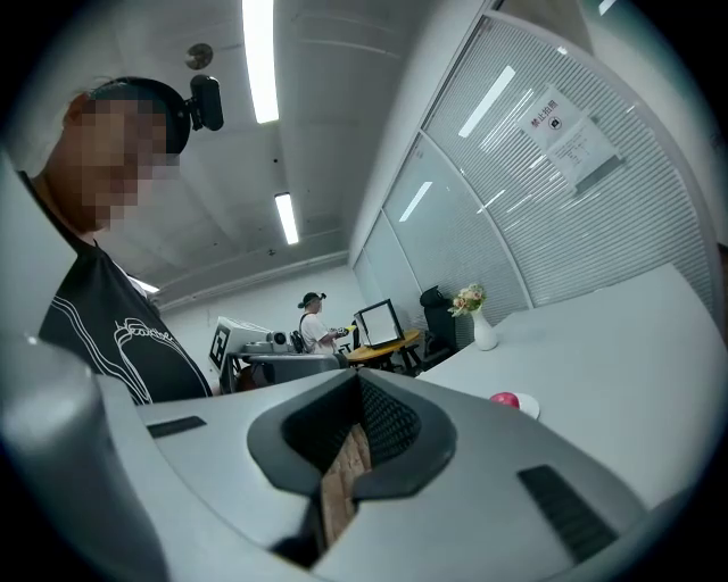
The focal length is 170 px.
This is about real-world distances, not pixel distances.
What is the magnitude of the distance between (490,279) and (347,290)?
3.373 m

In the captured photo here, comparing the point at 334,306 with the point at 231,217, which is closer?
the point at 231,217

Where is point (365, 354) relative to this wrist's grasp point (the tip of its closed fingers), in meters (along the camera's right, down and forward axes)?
(0.049, 0.744, 1.805)

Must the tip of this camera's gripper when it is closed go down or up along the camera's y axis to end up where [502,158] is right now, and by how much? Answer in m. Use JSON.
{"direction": "up", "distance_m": 0.828}

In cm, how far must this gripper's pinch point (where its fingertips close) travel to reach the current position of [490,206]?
132.9

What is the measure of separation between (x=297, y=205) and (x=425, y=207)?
8.957 ft

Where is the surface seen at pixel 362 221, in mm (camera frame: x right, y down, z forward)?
(4, -1124, 2877)

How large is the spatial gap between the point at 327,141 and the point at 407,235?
1.972 metres

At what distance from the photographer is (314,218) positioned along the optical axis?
3746 mm

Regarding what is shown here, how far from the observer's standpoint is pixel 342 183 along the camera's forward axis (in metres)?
3.094

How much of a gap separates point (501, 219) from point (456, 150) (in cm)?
61.5

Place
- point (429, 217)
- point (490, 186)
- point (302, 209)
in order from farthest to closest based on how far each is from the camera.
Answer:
point (302, 209)
point (429, 217)
point (490, 186)

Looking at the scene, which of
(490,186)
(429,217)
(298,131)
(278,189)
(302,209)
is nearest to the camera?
(490,186)

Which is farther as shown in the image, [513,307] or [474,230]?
[474,230]

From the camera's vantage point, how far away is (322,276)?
4.224m

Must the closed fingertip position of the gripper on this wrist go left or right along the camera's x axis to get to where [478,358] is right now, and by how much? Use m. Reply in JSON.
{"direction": "right", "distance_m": 0.525}

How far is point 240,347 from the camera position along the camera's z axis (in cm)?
18.3

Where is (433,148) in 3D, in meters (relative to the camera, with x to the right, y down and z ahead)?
(0.600, -1.147, 1.145)

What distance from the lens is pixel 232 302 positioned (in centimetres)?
359.0

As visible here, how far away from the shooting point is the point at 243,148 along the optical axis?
1.771 meters

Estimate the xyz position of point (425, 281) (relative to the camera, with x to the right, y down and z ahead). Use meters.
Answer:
(0.714, -0.048, 1.850)

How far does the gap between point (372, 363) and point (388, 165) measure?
7.872 feet

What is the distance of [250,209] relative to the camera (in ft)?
9.343

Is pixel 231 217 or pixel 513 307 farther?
pixel 231 217

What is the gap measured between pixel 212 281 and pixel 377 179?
4173mm

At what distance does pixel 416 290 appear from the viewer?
2.047 metres

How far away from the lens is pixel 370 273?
3.326 metres
